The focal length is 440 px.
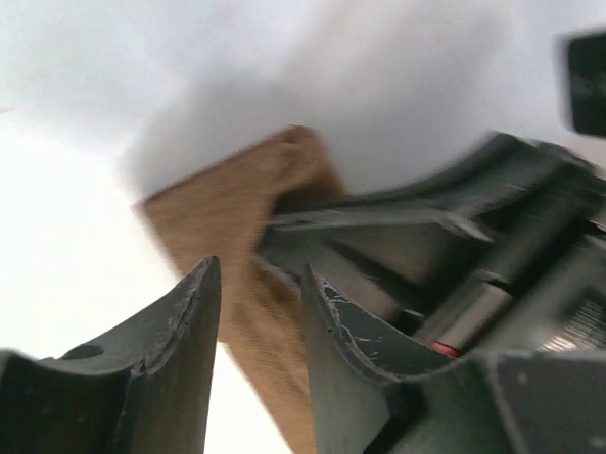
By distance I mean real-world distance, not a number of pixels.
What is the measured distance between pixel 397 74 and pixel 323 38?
42 millimetres

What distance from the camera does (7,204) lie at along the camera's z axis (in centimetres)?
16.0

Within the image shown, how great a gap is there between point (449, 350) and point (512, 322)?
2.3 cm

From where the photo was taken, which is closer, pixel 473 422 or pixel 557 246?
pixel 473 422

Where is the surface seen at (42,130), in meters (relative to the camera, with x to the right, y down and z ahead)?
(-0.099, -0.037, 0.157)

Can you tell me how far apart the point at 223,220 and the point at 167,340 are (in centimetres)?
9.6

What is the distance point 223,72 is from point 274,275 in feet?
0.291

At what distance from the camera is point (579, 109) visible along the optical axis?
0.610ft

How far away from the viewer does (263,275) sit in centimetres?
19.1

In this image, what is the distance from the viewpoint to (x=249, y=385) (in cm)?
23.3

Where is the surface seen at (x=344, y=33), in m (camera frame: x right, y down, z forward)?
(0.018, -0.086, 0.194)

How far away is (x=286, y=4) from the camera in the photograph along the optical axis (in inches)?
7.10

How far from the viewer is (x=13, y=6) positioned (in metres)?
0.142

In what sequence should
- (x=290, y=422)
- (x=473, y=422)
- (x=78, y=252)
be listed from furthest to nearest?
(x=290, y=422) > (x=78, y=252) > (x=473, y=422)

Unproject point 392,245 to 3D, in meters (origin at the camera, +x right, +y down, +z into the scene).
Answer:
(0.034, 0.007, 0.172)

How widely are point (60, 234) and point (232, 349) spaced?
0.093 metres

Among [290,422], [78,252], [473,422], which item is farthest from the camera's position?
[290,422]

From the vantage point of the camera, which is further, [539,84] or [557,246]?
[539,84]

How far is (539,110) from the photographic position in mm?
255

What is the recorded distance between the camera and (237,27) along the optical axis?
0.574 feet

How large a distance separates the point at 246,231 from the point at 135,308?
0.067m

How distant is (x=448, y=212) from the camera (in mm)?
159
